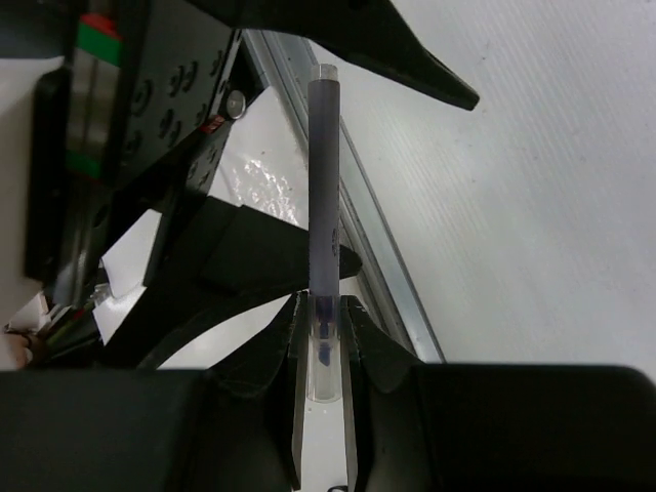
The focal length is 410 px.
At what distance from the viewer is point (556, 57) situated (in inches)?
9.84

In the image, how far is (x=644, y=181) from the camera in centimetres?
22.9

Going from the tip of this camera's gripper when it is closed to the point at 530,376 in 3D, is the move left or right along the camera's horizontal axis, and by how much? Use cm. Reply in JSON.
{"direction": "right", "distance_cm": 1.7}

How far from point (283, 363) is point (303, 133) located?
0.335 metres

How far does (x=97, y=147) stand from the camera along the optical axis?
0.264 feet

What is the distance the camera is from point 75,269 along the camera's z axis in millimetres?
100

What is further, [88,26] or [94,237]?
[94,237]

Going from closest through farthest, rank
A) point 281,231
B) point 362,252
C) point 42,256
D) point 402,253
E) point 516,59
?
point 42,256 → point 281,231 → point 516,59 → point 402,253 → point 362,252

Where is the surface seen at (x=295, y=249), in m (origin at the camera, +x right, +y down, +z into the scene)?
(-0.013, 0.002, 0.183)

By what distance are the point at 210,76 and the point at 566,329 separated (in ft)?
0.865

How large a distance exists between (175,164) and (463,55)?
0.782 ft

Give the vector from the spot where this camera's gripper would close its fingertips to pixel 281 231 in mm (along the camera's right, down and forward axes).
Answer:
(-20, -27, 40)

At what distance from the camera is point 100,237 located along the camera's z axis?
0.101 m

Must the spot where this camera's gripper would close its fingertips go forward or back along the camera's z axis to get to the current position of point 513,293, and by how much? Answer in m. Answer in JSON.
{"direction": "forward", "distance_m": 0.132}

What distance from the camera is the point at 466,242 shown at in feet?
0.979

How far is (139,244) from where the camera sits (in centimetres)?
48.3

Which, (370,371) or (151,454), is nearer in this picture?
(151,454)

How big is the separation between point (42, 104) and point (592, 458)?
0.311ft

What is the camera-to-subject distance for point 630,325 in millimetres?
240

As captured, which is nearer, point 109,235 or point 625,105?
point 109,235

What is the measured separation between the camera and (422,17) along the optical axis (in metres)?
0.301

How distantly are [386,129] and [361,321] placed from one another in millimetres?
253

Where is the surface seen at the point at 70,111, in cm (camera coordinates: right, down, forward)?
(-4.9, -2.6, 7.7)

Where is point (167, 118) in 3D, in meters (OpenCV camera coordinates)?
(-0.038, -0.030, 0.096)

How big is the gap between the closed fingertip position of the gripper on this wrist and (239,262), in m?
0.038

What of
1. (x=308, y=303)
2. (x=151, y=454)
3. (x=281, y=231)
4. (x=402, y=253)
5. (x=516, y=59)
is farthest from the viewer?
(x=402, y=253)
